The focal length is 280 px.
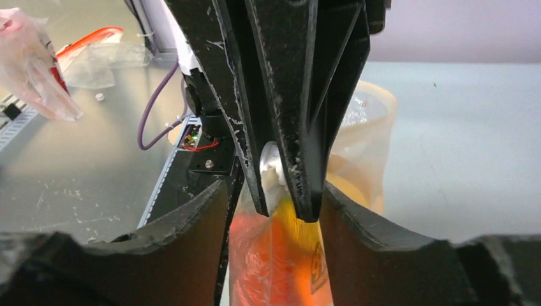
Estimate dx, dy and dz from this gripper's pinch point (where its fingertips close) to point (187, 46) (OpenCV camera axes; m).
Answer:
(-0.114, -0.161, 0.215)

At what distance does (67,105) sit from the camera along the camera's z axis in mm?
544

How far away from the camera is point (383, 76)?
0.625 m

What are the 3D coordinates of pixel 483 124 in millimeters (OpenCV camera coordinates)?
(397, -56, 512)

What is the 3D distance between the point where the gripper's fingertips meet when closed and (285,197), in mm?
45

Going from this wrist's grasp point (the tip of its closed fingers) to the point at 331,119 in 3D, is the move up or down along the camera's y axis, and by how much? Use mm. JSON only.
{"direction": "up", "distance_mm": 31}

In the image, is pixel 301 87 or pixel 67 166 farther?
pixel 67 166

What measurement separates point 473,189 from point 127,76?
750 mm

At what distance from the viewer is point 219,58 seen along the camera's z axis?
8.2cm

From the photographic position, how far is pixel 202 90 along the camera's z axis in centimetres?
39.3

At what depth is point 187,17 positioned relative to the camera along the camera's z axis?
0.253 feet

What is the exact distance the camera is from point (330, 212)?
113mm

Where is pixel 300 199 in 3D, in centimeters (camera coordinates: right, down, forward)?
(1.0, 1.6, 9.6)

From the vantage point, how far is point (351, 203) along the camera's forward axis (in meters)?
0.108

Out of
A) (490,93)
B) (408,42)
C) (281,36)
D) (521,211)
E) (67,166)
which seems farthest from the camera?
(408,42)

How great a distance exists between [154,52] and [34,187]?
426 mm

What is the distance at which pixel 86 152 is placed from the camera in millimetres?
504

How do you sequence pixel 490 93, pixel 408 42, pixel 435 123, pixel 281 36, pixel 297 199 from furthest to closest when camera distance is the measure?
pixel 408 42 → pixel 490 93 → pixel 435 123 → pixel 297 199 → pixel 281 36

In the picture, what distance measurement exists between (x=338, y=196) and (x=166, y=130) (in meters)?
0.475

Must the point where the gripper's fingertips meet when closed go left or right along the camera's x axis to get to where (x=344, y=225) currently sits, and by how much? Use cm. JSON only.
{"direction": "right", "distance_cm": 2.5}

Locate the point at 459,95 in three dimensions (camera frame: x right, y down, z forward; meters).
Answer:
(0.392, -0.124, 0.570)

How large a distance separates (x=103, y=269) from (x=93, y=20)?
109.0 cm

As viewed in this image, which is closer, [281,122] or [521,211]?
[281,122]

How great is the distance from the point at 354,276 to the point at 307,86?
0.059 metres

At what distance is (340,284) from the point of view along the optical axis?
0.328 ft

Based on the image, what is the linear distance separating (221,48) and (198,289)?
0.260ft
